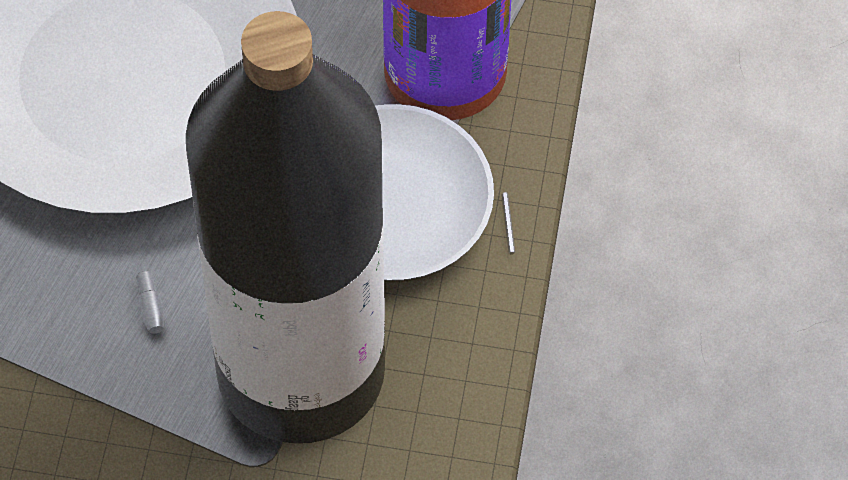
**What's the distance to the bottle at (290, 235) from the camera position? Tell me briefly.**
4.0 ft, roughly.

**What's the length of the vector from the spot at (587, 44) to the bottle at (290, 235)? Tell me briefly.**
Around 1.2 ft, point to point.

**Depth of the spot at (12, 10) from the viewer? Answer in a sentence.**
I'd estimate 5.1 ft.

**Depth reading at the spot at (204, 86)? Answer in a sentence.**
It's roughly 5.0 ft from the lens.

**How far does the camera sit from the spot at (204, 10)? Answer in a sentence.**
The camera is 5.1 ft from the spot at (204, 10).

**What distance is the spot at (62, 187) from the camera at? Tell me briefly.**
Approximately 4.8 ft.

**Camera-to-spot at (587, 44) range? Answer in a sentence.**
That's 5.1 ft.

